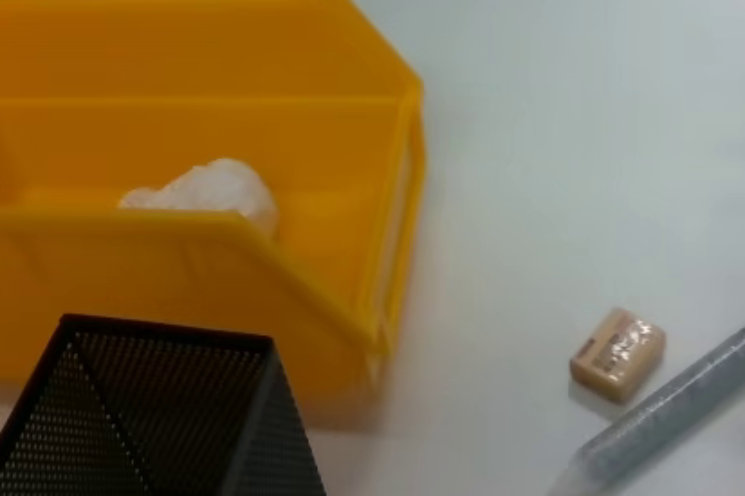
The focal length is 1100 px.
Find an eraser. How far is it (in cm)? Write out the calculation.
Location: (623, 349)
Opposite edges: (592, 389), (646, 321)
Size in the image = sqrt((646 - 592)^2 + (389 - 321)^2) = 87 px
Real size ≈ 3.4 cm
Depth = focal length * real size / size in the image = 1100 * 3.4 / 87 = 43.0 cm
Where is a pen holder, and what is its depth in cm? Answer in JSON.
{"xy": [150, 459], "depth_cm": 38.5}
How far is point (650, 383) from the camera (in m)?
0.413
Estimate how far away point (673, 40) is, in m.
0.556
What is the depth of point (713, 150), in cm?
49.6
